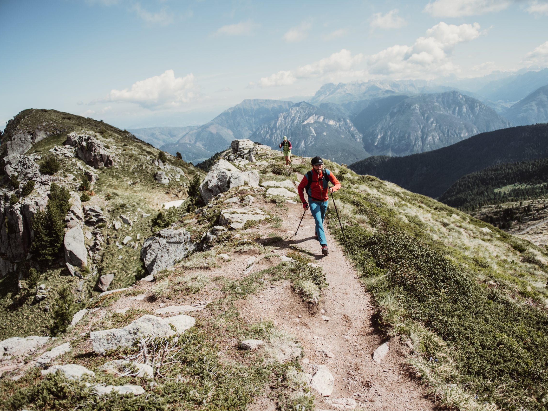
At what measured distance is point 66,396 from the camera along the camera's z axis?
4847mm

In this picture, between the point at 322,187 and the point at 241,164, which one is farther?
the point at 241,164

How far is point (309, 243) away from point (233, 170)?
18.5 metres

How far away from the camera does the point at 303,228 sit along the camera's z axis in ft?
50.4

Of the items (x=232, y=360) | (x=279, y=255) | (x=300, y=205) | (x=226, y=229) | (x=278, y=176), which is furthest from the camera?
(x=278, y=176)

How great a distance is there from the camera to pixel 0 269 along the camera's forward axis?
31.2 metres

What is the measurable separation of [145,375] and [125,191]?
4127 cm

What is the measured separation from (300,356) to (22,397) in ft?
19.0

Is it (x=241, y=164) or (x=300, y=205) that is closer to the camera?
(x=300, y=205)

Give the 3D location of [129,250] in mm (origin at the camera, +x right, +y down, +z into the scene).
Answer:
(-17294, 5400, 31035)

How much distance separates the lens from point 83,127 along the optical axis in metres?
55.8

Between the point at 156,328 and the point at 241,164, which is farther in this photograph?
the point at 241,164

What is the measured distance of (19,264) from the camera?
3026cm

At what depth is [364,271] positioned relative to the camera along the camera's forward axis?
417 inches

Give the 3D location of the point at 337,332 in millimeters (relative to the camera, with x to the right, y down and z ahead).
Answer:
(2046, 4096, 7889)

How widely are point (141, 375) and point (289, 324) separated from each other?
4.15 m

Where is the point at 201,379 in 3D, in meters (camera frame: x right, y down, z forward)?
(-1.68, 4.06, 5.90)

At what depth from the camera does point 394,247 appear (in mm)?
11849

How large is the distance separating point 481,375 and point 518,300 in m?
5.95

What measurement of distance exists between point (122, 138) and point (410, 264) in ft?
208

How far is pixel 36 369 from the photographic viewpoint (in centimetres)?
636

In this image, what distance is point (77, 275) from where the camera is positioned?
28.9 metres

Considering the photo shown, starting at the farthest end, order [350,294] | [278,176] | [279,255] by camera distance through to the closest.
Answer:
1. [278,176]
2. [279,255]
3. [350,294]
